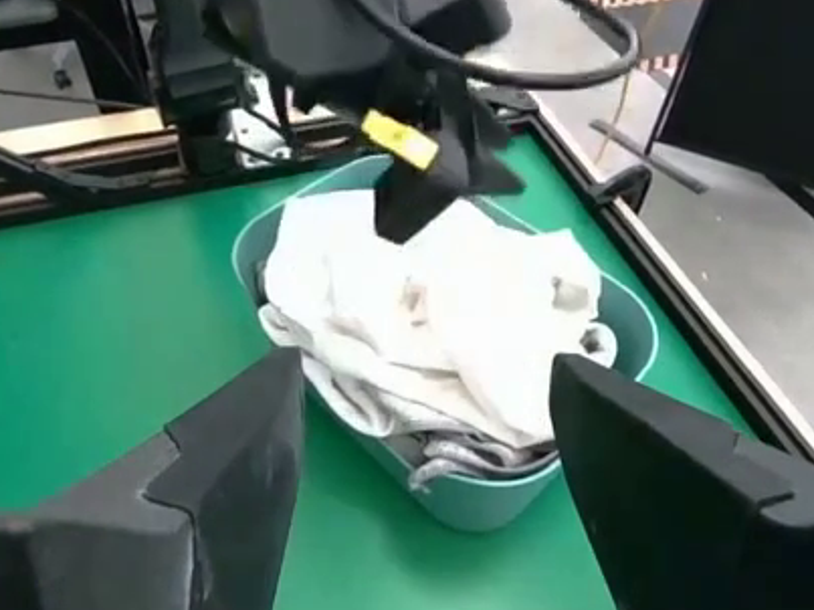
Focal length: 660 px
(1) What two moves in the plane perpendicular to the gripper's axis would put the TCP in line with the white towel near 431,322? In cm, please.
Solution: 2.7 centimetres right and 11.9 centimetres down
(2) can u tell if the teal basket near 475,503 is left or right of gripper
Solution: Right
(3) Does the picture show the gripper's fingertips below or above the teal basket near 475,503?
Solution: Above
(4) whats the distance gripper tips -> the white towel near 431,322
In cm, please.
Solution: Approx. 29.5 centimetres
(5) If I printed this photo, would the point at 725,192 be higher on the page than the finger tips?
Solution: Yes
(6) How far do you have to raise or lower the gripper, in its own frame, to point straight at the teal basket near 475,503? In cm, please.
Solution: 21.9 centimetres down
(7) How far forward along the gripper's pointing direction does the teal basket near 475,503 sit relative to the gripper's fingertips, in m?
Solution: Approx. 0.223 metres
